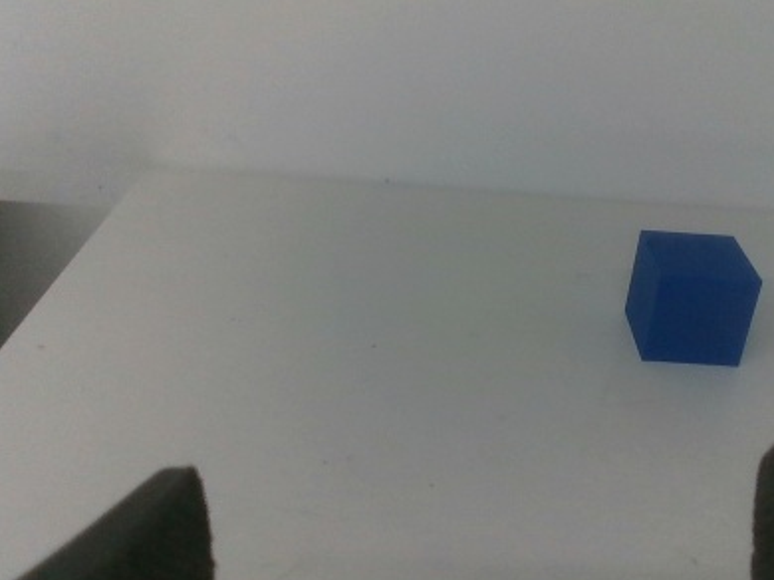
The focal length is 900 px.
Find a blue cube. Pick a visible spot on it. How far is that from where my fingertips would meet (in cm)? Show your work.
Where the fingertips would meet: at (498, 512), depth: about 11.9 cm
Blue cube: at (695, 281), depth: about 43.8 cm
Ahead = object depth - fingertip depth = 43.8 - 11.9 = 31.9 cm
Right of the fingertips: about 10.6 cm
Down from the fingertips: about -3.6 cm
Straight-line distance = sqrt(ahead^2 + right^2 + down^2) = sqrt(31.9^2 + 10.6^2 + (-3.6)^2) = 33.8 cm
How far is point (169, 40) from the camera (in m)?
0.61
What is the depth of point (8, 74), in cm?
62.1
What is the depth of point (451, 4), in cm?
59.1
